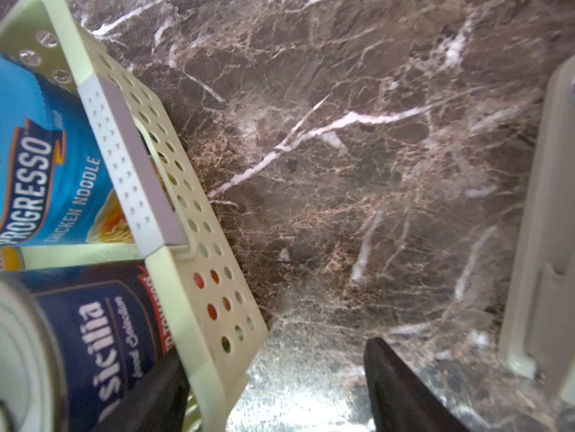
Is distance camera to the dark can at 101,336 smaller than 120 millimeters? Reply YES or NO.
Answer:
YES
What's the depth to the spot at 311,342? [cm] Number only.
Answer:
15.1
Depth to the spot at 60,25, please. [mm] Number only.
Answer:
105
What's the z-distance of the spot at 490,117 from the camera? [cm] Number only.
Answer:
13.9
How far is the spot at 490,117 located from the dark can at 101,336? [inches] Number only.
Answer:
8.0
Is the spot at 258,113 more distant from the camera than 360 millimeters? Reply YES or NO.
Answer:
NO
